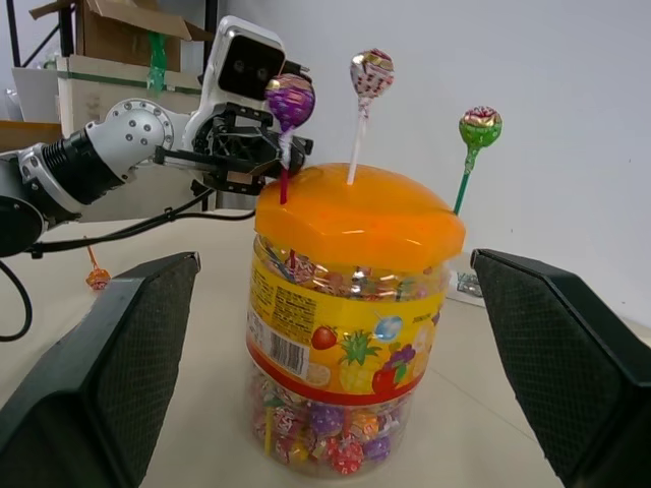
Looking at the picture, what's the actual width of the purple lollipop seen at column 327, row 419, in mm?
The width across the purple lollipop seen at column 327, row 419 works out to 22 millimeters.
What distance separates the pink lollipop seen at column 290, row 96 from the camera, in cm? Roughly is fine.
Along the camera's viewing axis, the pink lollipop seen at column 290, row 96 is 22 centimeters out.
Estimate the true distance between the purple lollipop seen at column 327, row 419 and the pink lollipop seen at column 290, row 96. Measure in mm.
Between the purple lollipop seen at column 327, row 419 and the pink lollipop seen at column 290, row 96, the distance is 209 millimeters.
